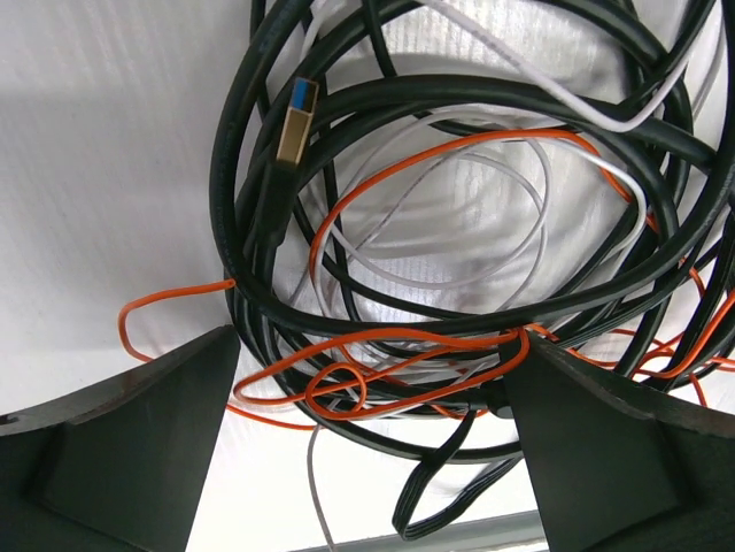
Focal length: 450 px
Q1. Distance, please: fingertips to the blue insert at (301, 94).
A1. 3.2 in.

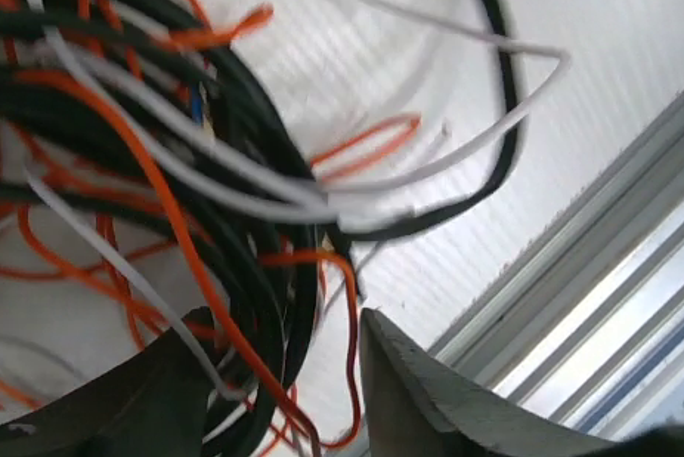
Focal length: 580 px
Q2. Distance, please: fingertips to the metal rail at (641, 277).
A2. 6.2 in.

